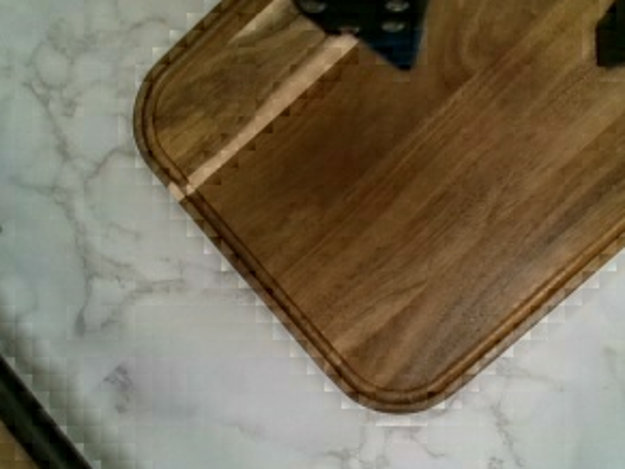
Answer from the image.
Input: camera distance: pixel (563, 405) less than pixel (46, 269)?
Output: Yes
Input: Work out how far the tray @ (449, 214) is from the camera's viewpoint. Round it.
Output: 44 cm
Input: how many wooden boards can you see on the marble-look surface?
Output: just one
Input: 30 cm: is pixel (613, 459) farther than that from the camera?
Output: Yes
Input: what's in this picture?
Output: a wooden board with rounded corners and a groove along its edge sits on a white marble-look surface, with dark gripper parts poking in at the top.
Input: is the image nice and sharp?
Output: no, it's a bit soft and has blocky compression marks.
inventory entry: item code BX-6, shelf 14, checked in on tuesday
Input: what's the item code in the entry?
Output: the item code is BX-6.
